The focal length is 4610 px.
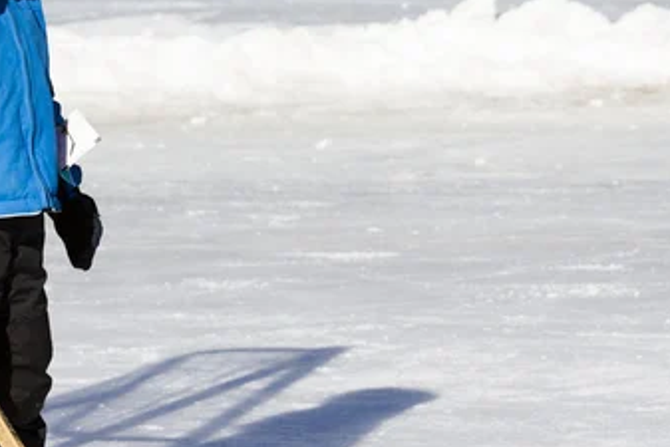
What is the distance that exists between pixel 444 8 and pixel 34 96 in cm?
1445

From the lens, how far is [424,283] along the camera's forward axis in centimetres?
1151

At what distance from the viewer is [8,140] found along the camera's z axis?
6.80 meters

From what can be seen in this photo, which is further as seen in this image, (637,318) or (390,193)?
(390,193)

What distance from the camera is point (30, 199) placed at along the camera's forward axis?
683 cm

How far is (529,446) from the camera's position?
8.62 m

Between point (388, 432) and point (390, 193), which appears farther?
point (390, 193)

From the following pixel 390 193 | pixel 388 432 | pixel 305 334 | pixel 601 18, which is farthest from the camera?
pixel 601 18

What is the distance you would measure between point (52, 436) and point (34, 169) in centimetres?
216

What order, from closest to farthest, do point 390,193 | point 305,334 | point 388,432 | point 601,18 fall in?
point 388,432 < point 305,334 < point 390,193 < point 601,18

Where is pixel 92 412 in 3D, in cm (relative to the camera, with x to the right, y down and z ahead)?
(-49, 38, 928)

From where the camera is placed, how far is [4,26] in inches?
268

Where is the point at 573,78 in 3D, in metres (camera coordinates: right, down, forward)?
(0.89, -0.54, 17.16)

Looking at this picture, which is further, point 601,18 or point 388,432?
point 601,18

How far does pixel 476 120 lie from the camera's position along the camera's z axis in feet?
53.1

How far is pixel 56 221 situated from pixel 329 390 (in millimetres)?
2446

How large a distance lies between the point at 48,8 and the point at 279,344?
11.1 meters

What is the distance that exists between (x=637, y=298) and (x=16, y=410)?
4198 mm

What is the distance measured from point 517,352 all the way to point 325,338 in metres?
0.59

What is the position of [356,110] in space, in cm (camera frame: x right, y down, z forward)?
(8, -41, 1669)

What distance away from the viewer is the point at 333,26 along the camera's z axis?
1967cm

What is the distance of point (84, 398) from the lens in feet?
31.1

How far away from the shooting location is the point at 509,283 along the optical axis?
11467 mm
